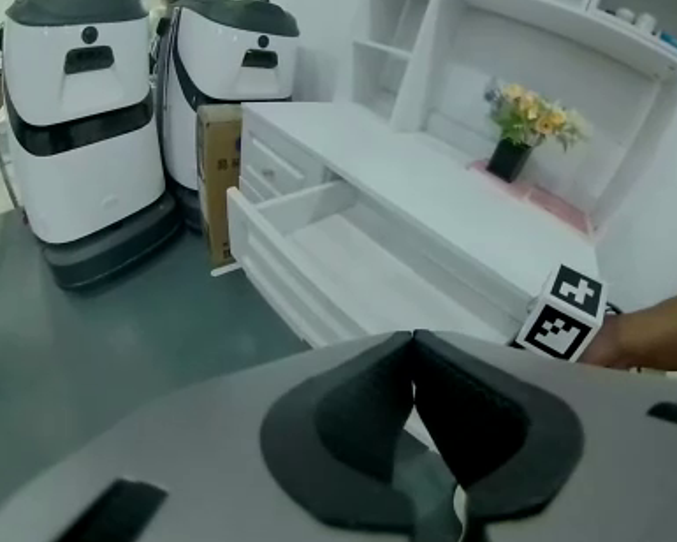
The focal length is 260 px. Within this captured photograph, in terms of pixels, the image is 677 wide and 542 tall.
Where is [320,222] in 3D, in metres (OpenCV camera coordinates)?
(-0.041, -0.106, 0.594)

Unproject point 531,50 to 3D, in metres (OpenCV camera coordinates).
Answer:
(0.584, -0.691, 0.497)

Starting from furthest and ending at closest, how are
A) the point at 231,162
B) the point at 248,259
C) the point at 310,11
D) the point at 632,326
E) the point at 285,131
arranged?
the point at 310,11, the point at 231,162, the point at 285,131, the point at 248,259, the point at 632,326

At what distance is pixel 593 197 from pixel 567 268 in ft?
2.352

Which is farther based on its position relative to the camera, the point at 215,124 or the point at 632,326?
the point at 215,124

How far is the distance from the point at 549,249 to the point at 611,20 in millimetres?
568

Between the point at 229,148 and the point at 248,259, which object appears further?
the point at 229,148

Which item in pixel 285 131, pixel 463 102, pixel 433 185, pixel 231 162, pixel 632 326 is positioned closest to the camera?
pixel 632 326

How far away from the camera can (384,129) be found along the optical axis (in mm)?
778

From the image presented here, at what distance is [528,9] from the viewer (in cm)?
36.6

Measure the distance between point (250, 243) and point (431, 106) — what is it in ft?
2.770

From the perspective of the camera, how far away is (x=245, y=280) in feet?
4.131

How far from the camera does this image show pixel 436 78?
73.5cm

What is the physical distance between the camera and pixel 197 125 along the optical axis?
868 millimetres

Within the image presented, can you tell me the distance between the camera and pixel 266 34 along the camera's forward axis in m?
0.851

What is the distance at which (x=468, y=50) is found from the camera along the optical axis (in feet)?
2.096

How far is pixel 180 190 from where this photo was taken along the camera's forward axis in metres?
1.258

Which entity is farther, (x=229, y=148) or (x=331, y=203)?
(x=229, y=148)

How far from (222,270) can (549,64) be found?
155.8cm

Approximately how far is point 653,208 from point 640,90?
1.278 ft

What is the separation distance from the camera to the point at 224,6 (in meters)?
0.730

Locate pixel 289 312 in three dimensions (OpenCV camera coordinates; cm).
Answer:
(-7.8, 6.6, 44.0)

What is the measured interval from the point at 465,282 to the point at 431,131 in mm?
678
